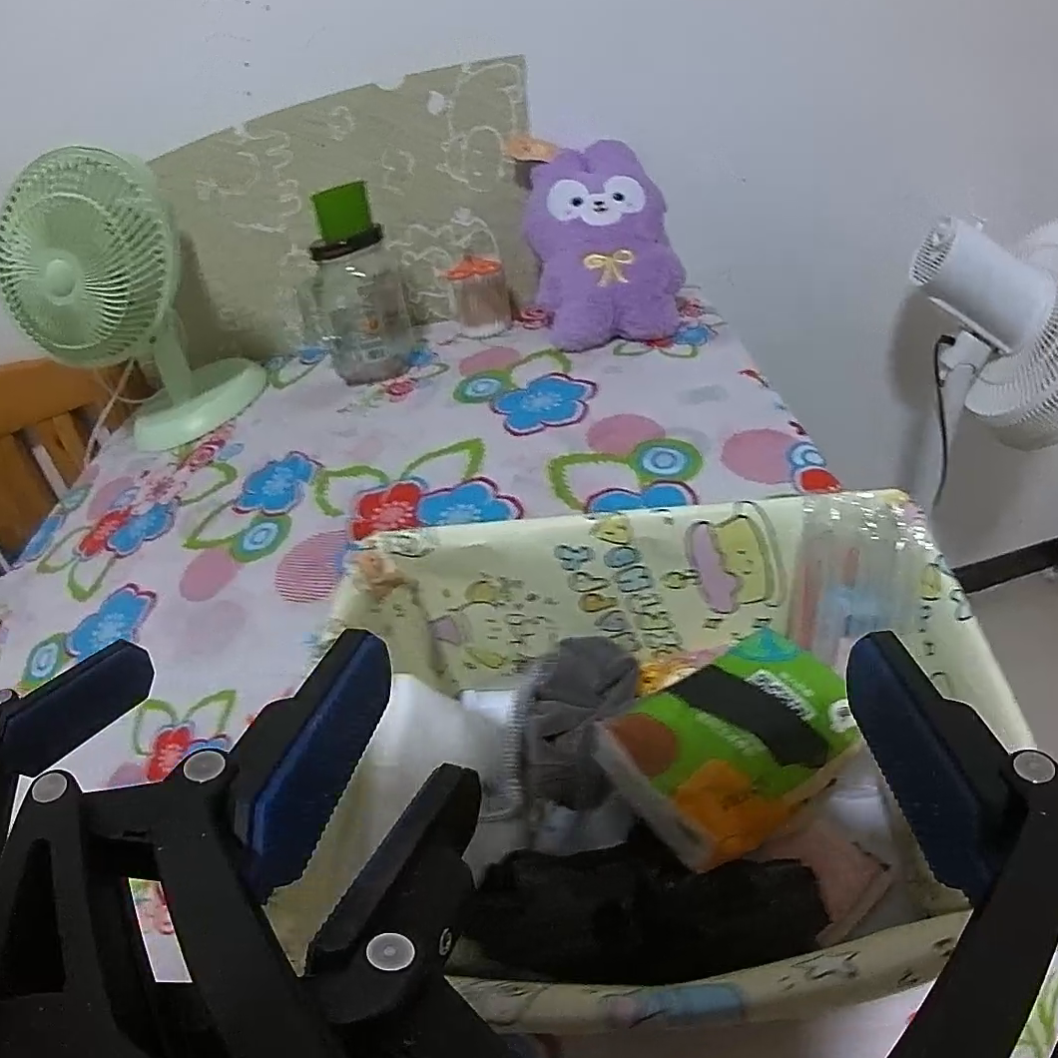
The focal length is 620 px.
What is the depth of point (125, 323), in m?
0.41
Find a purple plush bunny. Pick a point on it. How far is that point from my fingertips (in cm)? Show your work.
Where the fingertips would meet: pixel (622, 639), depth ≈ 12.9 cm
Purple plush bunny: pixel (597, 216), depth ≈ 53.0 cm
Forward = object depth - fingertip depth = 53.0 - 12.9 = 40.1 cm
Right of the fingertips ≈ -1.9 cm
Down from the fingertips ≈ -26.9 cm
Distance = √(forward² + right² + down²) = √(40.1² + (-1.9)² + (-26.9)²) = 48.3 cm
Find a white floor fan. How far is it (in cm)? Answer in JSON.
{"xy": [1051, 309], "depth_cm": 52.5}
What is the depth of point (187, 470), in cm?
45.9
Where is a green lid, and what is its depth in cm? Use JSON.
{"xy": [341, 207], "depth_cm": 46.7}
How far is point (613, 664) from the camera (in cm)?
19.6
